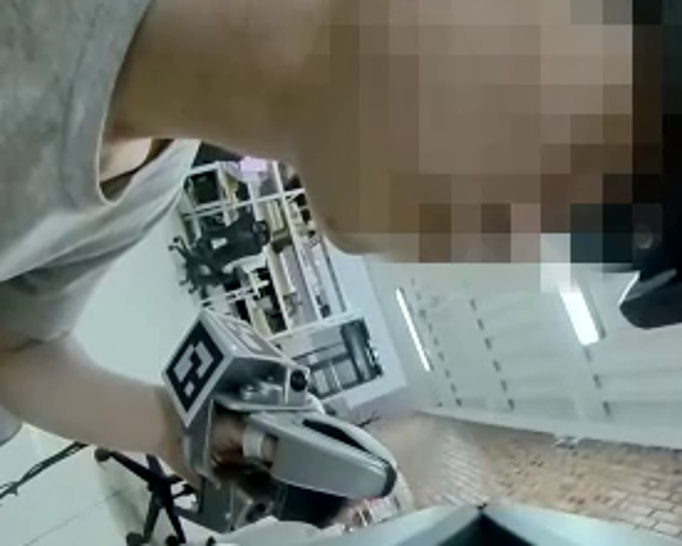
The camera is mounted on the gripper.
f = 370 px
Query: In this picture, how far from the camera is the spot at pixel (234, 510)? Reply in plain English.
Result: The spot at pixel (234, 510) lies at roughly 0.24 m from the camera.
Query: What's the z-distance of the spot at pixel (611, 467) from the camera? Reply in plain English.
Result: The spot at pixel (611, 467) appears at a camera distance of 1.37 m.
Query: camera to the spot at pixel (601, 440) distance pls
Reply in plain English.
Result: Seen from the camera, the spot at pixel (601, 440) lies at a depth of 1.73 m.
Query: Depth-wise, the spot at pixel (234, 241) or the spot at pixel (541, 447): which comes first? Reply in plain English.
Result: Of the spot at pixel (234, 241) and the spot at pixel (541, 447), nearest the camera position is the spot at pixel (541, 447).
